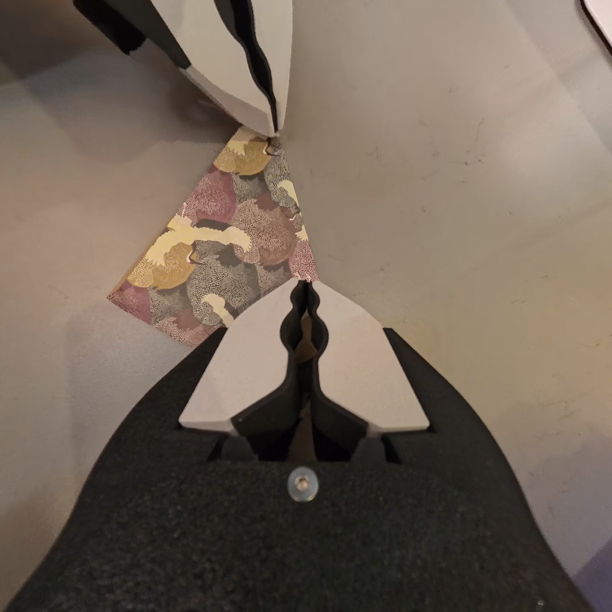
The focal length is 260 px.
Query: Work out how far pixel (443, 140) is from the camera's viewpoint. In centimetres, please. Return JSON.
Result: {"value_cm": 17.4}
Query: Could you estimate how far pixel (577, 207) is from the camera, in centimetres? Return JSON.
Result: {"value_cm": 18.0}
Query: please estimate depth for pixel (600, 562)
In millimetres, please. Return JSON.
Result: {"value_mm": 142}
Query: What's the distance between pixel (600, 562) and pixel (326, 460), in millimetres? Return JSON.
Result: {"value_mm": 165}
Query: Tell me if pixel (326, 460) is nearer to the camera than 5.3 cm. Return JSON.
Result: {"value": false}
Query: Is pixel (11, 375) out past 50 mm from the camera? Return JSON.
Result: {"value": true}
